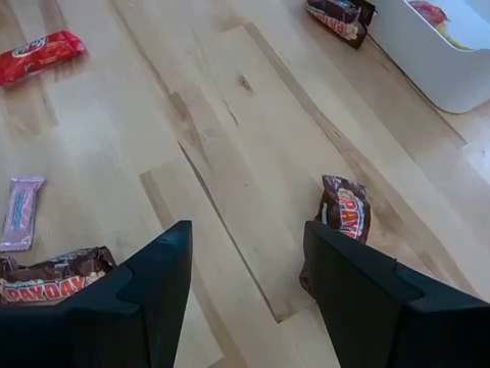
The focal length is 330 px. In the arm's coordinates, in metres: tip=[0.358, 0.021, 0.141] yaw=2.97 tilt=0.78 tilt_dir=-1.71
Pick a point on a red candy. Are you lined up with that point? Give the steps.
Red candy: pixel (59, 46)
Where the gripper would land, going straight down: (246, 293)
Gap right in the picture ≈ -0.173 m
Gap up in the picture ≈ 0.222 m
Picture right, in the arm's axes = (cos(yaw), sin(yaw)) = (cos(2.97), sin(2.97)) = (-0.985, 0.171)
Picture up, in the arm's axes = (-sin(yaw), cos(yaw)) = (-0.171, -0.985)
Move = gap right × picture right + gap up × picture up = -0.173 × (-0.985, 0.171) + 0.222 × (-0.171, -0.985) = (0.132, -0.248) m
New position = tip + move = (0.358, 0.021) + (0.132, -0.248) = (0.490, -0.227) m
Length of the move = √(0.132² + (-0.248)²) = 0.281 m
Lined up (within 0.02 m)? 0.281 ≥ 0.02, so no
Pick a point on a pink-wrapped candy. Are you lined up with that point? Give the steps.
Pink-wrapped candy: pixel (16, 239)
Where the gripper would land, going straight down: (246, 293)
Gap right in the picture ≈ -0.176 m
Gap up in the picture ≈ 0.038 m
Picture right, in the arm's axes = (cos(yaw), sin(yaw)) = (cos(2.97), sin(2.97)) = (-0.985, 0.171)
Picture up, in the arm's axes = (-sin(yaw), cos(yaw)) = (-0.171, -0.985)
Move = gap right × picture right + gap up × picture up = -0.176 × (-0.985, 0.171) + 0.038 × (-0.171, -0.985) = (0.167, -0.068) m
New position = tip + move = (0.358, 0.021) + (0.167, -0.068) = (0.525, -0.047) m
Length of the move = √(0.167² + (-0.068)²) = 0.180 m
Lined up (within 0.02 m)? 0.180 ≥ 0.02, so no
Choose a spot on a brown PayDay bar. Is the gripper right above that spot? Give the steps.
Brown PayDay bar: pixel (41, 282)
Where the gripper would land, going straight down: (246, 293)
Gap right in the picture ≈ -0.138 m
Gap up in the picture ≈ 0.002 m
Picture right, in the arm's axes = (cos(yaw), sin(yaw)) = (cos(2.97), sin(2.97)) = (-0.985, 0.171)
Picture up, in the arm's axes = (-sin(yaw), cos(yaw)) = (-0.171, -0.985)
Move = gap right × picture right + gap up × picture up = -0.138 × (-0.985, 0.171) + 0.002 × (-0.171, -0.985) = (0.136, -0.026) m
New position = tip + move = (0.358, 0.021) + (0.136, -0.026) = (0.494, -0.005) m
Length of the move = √(0.136² + (-0.026)²) = 0.138 m
Lined up (within 0.02 m)? 0.138 ≥ 0.02, so no
